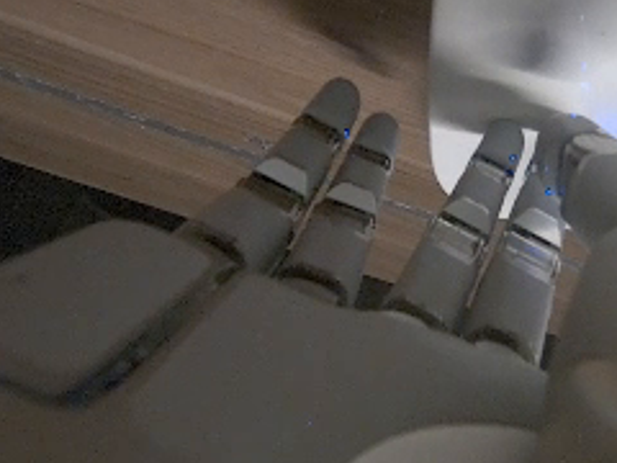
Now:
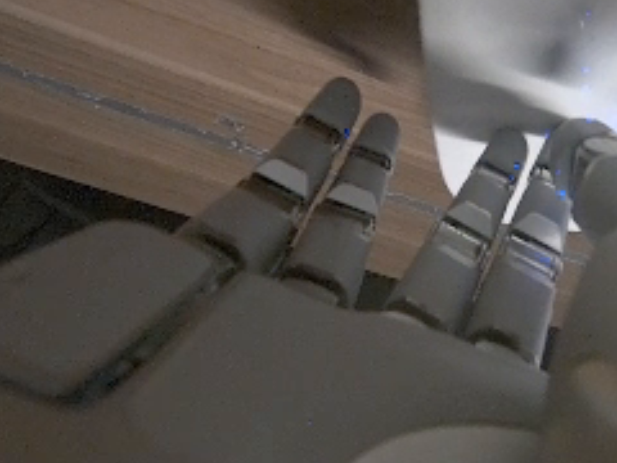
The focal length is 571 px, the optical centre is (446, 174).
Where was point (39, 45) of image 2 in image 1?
[90, 71]
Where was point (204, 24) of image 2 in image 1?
[229, 49]
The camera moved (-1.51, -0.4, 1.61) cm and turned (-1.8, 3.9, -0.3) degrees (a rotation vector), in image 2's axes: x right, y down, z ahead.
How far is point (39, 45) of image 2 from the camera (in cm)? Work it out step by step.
Same point in image 1: (90, 71)
Lens distortion: small, but non-square pixels can throw off triangulation
Depth by eye ≈ 25.7 cm
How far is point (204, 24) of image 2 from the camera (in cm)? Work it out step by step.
Same point in image 1: (229, 49)
Lens distortion: small, but non-square pixels can throw off triangulation
Depth by eye ≈ 19.8 cm
